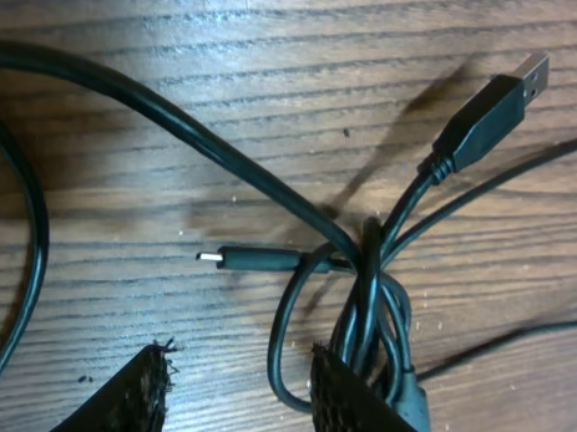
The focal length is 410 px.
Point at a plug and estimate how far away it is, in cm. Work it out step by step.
Position in the image: (490, 116)
Endpoints: (431, 174), (549, 57)
Span in the image = sqrt((549 - 431)^2 + (174 - 57)^2) = 166 px
Actual span ≈ 5.3 cm
Distance = focal length * actual span / span in the image = 410 * 5.3 / 166 = 13.1 cm
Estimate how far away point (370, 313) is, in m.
0.133
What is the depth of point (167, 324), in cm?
13.4
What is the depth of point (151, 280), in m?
0.127
